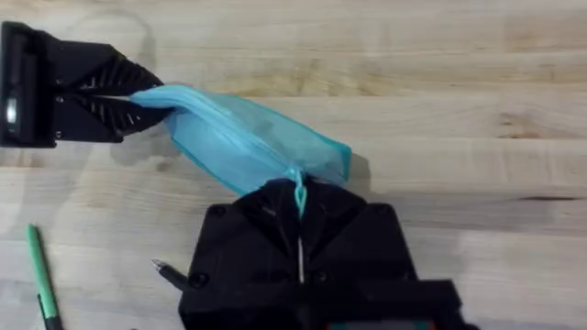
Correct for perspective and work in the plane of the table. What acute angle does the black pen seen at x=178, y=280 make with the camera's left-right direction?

Roughly 30 deg.

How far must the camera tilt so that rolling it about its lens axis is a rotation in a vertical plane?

Roughly 75 deg.

